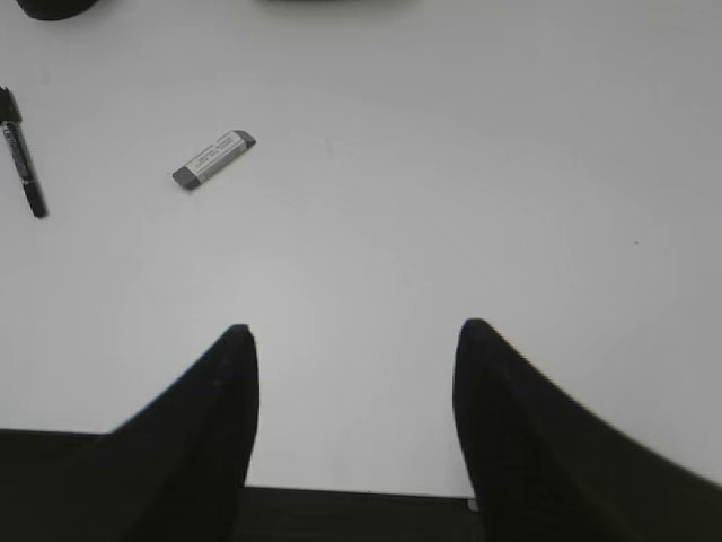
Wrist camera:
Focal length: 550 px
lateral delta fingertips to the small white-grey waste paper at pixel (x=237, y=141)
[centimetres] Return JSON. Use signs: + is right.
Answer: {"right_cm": -8.2}
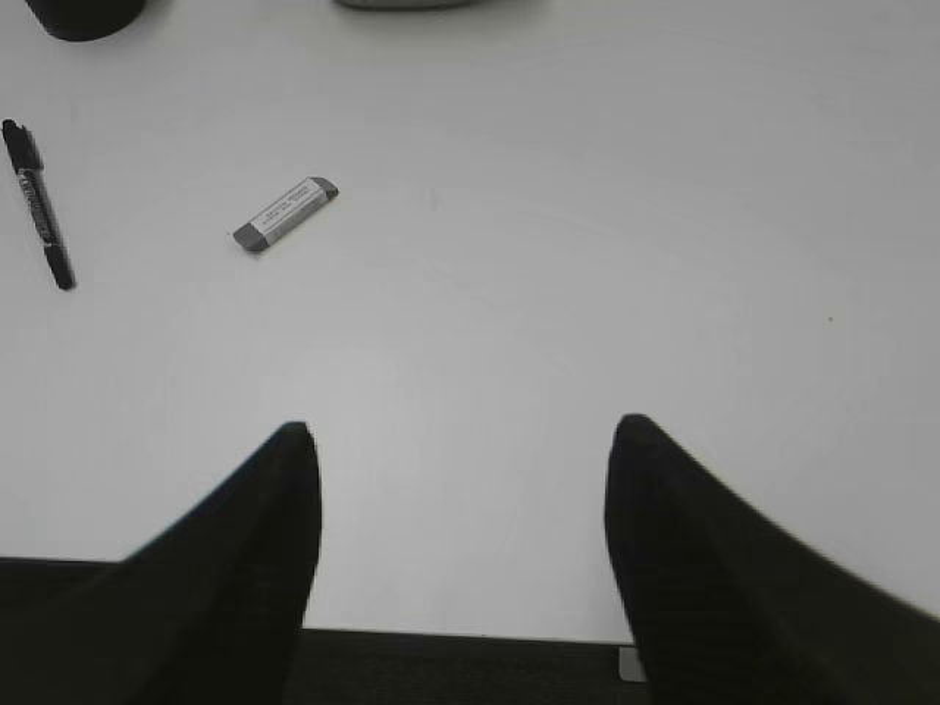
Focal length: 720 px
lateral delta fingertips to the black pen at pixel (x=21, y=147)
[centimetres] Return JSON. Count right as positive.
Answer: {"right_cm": -26.7}
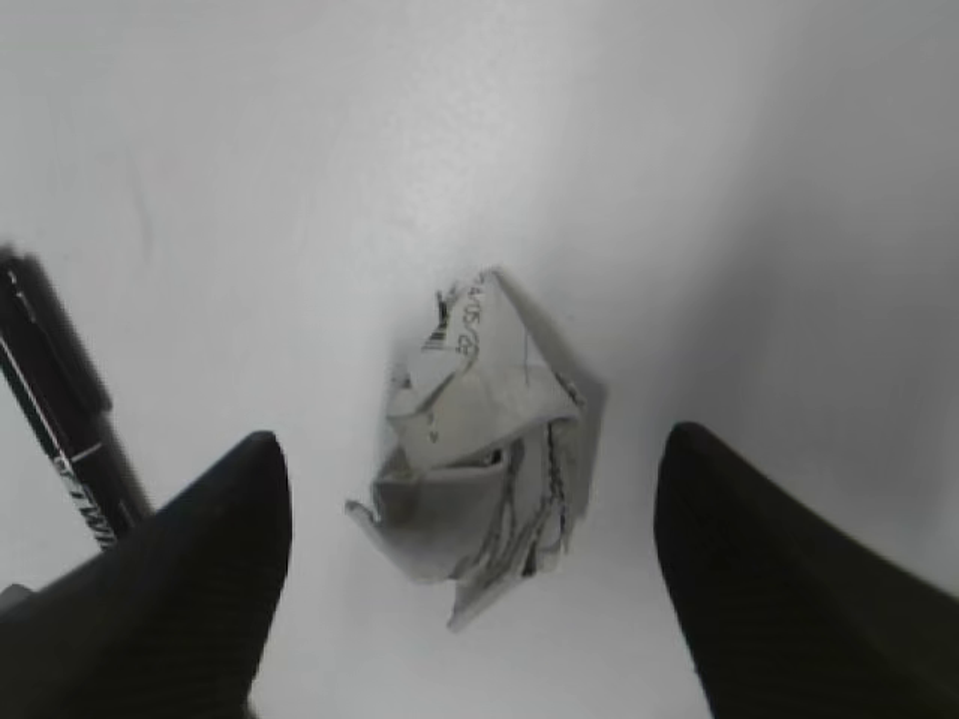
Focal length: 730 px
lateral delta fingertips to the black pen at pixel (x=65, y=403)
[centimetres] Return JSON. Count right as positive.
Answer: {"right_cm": -8.8}
